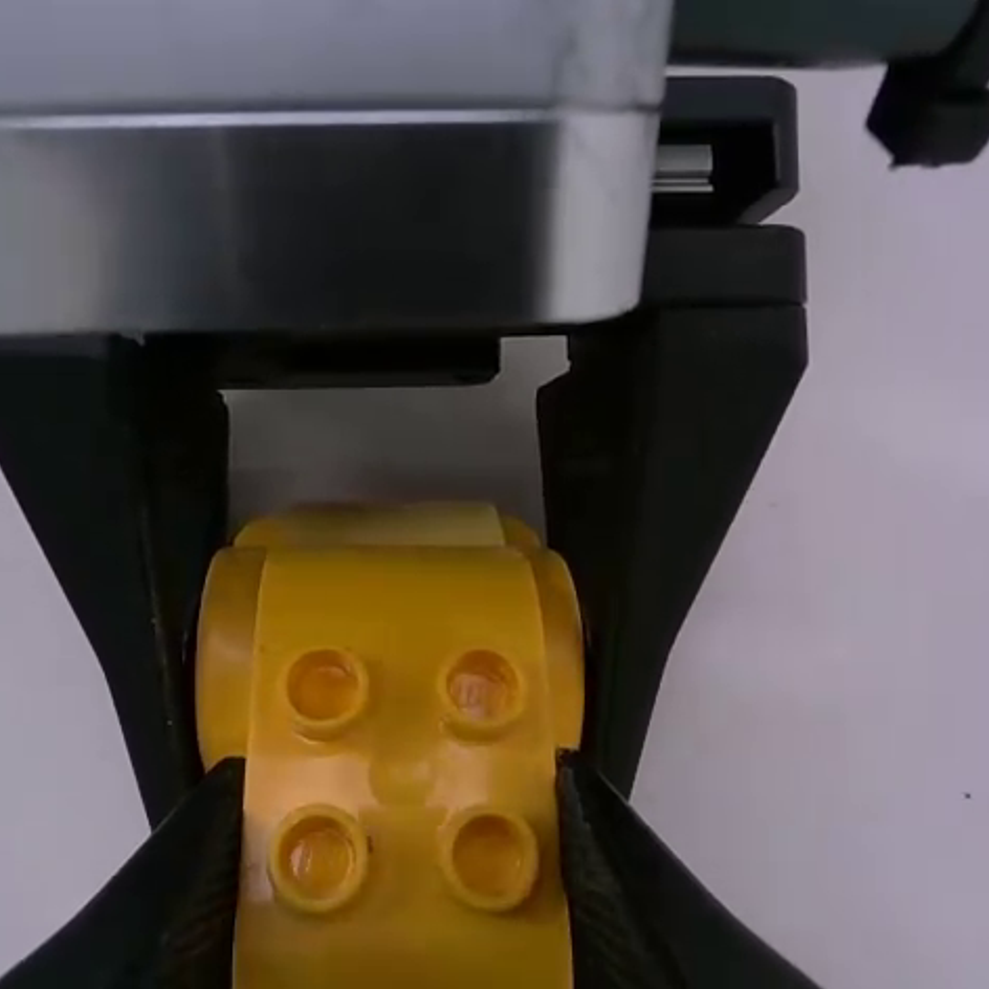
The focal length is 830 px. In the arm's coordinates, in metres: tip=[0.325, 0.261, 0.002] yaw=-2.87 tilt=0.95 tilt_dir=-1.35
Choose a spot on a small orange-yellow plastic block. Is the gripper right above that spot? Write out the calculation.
Small orange-yellow plastic block: pixel (394, 688)
Spot straight below the gripper: (400, 801)
Offset right in the image ≈ -0.001 m
Offset up in the image ≈ 0.010 m
Image right, in the arm's axes = (cos(yaw), sin(yaw)) = (cos(-2.87), sin(-2.87)) = (-0.963, -0.268)
Image up, in the arm's axes = (-sin(yaw), cos(yaw)) = (0.268, -0.963)
Move = offset right * image right + offset up * image up = -0.001 * (-0.963, -0.268) + 0.010 * (0.268, -0.963) = (0.004, -0.009) m
Goal = tip + move = (0.325, 0.261) + (0.004, -0.009) = (0.329, 0.252) m
Distance to move = sqrt(0.004^2 + (-0.009)^2) = 0.010 m
Lined up (within 0.02 m)? 0.010 < 0.02, so yes
